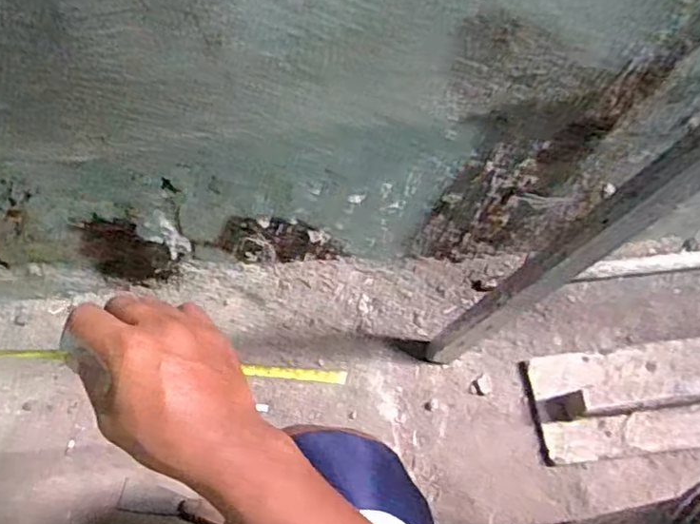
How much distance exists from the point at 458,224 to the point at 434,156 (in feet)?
0.56

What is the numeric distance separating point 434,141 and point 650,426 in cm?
51.5

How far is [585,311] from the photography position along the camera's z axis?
0.95 meters

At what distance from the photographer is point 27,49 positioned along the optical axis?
408mm

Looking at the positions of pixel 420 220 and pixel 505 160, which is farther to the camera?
pixel 420 220

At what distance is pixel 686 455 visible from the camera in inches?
35.28

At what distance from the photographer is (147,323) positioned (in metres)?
0.36

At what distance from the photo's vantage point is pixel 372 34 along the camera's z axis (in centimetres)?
48.3

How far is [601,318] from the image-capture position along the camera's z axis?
95.3cm

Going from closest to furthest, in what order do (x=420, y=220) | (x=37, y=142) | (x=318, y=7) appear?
(x=318, y=7) < (x=37, y=142) < (x=420, y=220)

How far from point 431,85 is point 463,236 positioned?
328 mm

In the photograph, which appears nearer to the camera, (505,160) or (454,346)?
(505,160)

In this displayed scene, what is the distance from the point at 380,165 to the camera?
2.179 feet

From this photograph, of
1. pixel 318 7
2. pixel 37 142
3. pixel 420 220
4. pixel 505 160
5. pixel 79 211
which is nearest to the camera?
pixel 318 7

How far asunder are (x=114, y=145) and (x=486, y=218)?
0.47 m

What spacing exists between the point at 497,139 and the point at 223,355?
396 millimetres

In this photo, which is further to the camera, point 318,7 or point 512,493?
point 512,493

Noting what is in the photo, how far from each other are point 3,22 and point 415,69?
0.30m

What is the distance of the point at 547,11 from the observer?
1.654 ft

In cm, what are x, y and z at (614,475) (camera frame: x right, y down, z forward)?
(34.2, 28.7, 85.2)

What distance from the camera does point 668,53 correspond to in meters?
0.60

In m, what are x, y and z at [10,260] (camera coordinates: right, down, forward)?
(-0.408, -0.003, 0.706)

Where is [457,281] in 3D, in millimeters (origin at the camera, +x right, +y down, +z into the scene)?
(146, 34, 920)
